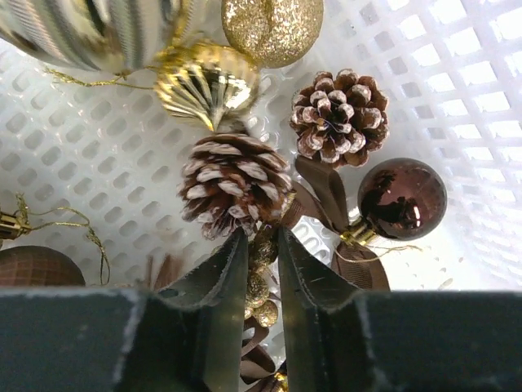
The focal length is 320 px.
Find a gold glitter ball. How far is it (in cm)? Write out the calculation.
Position in the image: (271, 28)
Edge pixels: (225, 34), (319, 34)
Size in pixels = 319 - 225 = 94 px
Real size ≈ 3.3 cm
Depth = focal length * real size / size in pixels = 320 * 3.3 / 94 = 11.2 cm
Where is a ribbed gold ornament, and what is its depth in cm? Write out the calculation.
Position in the image: (205, 86)
Edge pixels: (158, 63), (254, 103)
Size in pixels = sqrt((254 - 158)^2 + (103 - 63)^2) = 104 px
Real size ≈ 3.5 cm
Depth = focal length * real size / size in pixels = 320 * 3.5 / 104 = 10.8 cm
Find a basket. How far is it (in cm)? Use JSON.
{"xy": [457, 73], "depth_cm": 10.1}
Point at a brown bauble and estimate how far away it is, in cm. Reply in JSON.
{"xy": [401, 198], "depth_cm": 12.8}
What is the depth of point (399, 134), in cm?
14.2
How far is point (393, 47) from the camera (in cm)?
11.2
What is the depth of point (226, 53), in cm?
10.6
